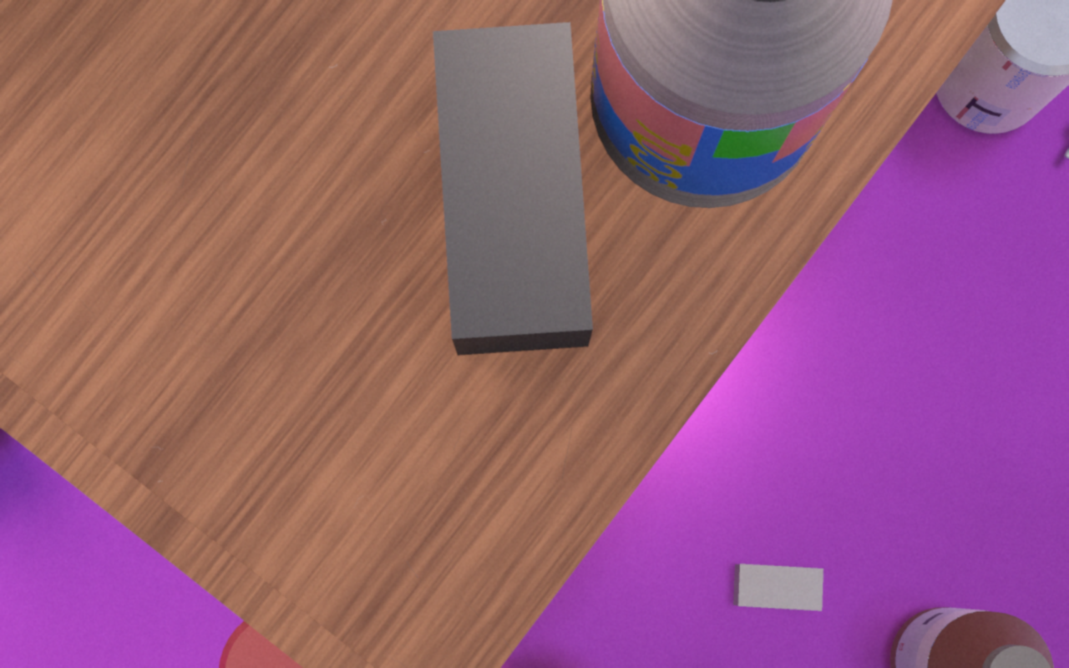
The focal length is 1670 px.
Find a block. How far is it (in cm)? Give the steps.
Pixel: (778, 587)
Endpoints: (734, 584), (822, 589)
Size in pixels = sqrt((822 - 734)**2 + (589 - 584)**2) = 88 px
True size ~ 4.8 cm
Depth = focal length * true size / size in pixels = 1670 * 4.8 / 88 = 91.1 cm
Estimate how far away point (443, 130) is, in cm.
39.6
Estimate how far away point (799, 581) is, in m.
0.910
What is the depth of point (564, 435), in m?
0.416
